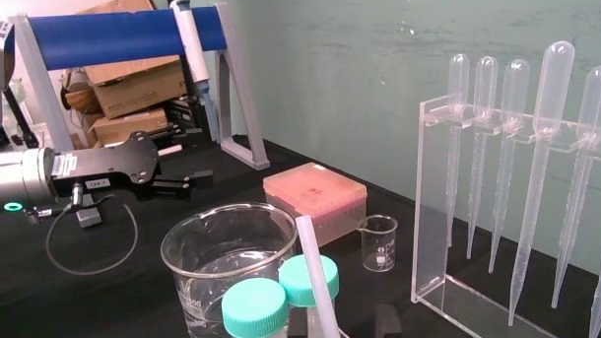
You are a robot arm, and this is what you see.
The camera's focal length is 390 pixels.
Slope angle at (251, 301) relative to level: 0°
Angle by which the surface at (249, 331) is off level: 89°
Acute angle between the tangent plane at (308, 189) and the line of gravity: 88°
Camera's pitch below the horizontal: 22°
